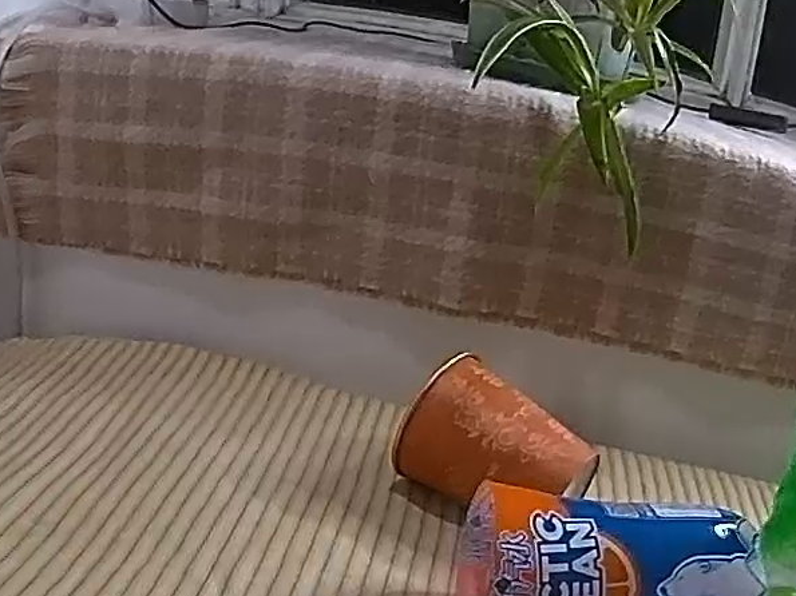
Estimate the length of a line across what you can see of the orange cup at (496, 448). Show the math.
Real size: about 6.3 cm
Opposite edges: (452, 506), (533, 400)
Size in the image = sqrt((533 - 452)^2 + (506 - 400)^2) = 133 px
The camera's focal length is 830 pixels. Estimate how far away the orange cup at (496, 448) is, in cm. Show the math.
Distance = focal length * real size / size in the image = 830 * 6.3 / 133 = 39.3 cm
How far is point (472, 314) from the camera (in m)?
0.476
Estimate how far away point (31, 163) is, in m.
0.482
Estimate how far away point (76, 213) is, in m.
0.494
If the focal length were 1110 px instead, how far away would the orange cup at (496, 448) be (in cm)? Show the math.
Distance = focal length * real size / size in the image = 1110 * 6.3 / 133 = 52.6 cm
